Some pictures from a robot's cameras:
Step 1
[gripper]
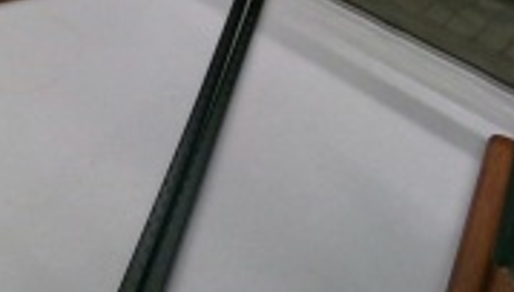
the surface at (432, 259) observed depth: 6.8 inches
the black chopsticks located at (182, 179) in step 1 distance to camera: 7.2 inches
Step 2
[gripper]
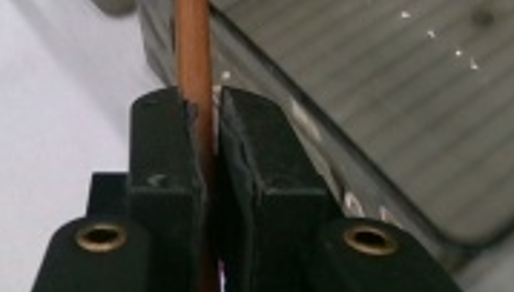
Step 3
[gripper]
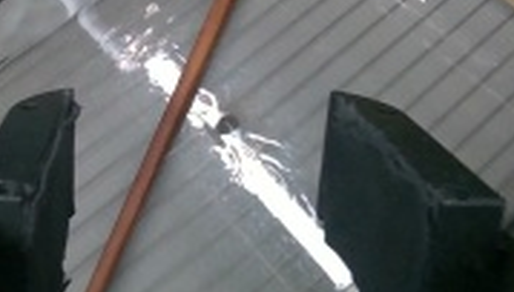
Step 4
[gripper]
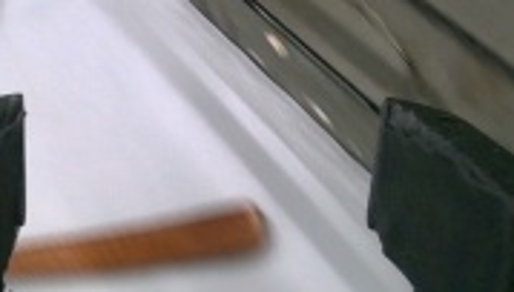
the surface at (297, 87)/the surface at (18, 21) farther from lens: the surface at (18, 21)
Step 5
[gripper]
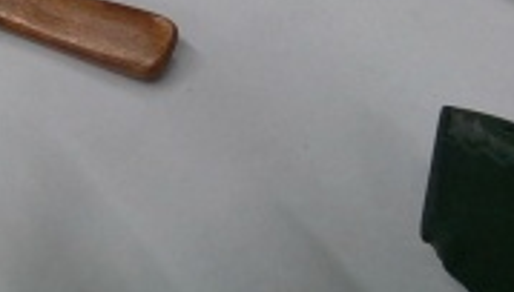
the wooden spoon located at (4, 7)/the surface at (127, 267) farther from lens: the wooden spoon located at (4, 7)
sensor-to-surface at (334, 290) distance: 4.8 inches
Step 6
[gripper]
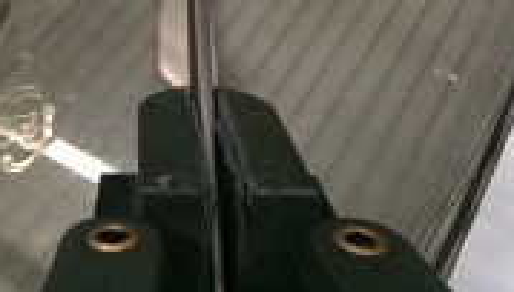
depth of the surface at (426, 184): 8.7 inches
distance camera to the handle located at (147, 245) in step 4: 7.4 inches
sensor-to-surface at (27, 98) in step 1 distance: 7.9 inches
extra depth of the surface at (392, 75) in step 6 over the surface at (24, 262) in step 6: 1.9 inches
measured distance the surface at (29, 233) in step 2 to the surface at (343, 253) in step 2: 7.2 inches
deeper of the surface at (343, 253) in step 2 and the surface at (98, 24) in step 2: the surface at (98, 24) in step 2
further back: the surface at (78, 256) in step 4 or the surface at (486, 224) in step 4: the surface at (78, 256) in step 4
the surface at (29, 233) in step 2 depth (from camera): 9.0 inches
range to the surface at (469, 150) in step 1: 7.7 inches
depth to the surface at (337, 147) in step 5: 5.5 inches
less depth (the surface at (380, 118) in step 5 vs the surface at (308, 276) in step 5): the surface at (308, 276) in step 5
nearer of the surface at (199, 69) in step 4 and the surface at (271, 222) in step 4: the surface at (271, 222) in step 4
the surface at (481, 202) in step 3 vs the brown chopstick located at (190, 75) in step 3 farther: the brown chopstick located at (190, 75) in step 3
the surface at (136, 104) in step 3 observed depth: 8.7 inches
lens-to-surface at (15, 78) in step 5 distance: 5.6 inches
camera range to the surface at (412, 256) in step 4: 3.7 inches
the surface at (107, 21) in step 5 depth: 5.8 inches
